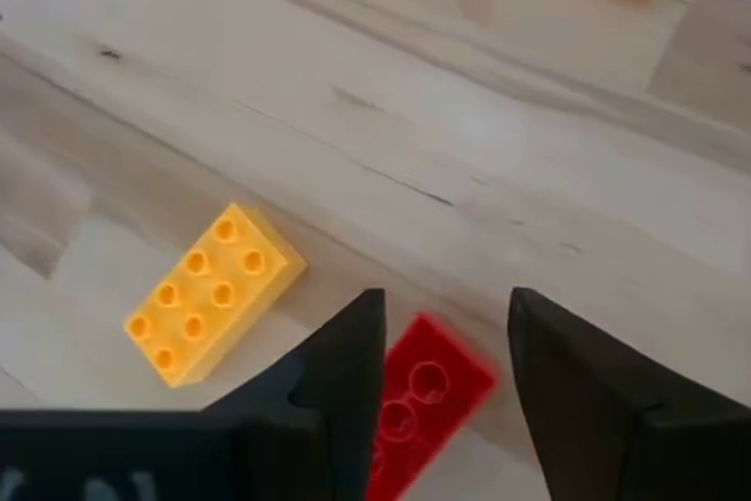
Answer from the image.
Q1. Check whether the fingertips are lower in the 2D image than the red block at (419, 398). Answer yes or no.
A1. No.

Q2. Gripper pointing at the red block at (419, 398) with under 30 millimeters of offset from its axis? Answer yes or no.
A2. no

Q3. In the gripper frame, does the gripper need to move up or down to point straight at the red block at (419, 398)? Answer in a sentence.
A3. Go down.

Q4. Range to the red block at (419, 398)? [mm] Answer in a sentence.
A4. That's 157 millimeters.

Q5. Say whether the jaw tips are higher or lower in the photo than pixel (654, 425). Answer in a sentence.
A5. The jaw tips are higher in the photo.

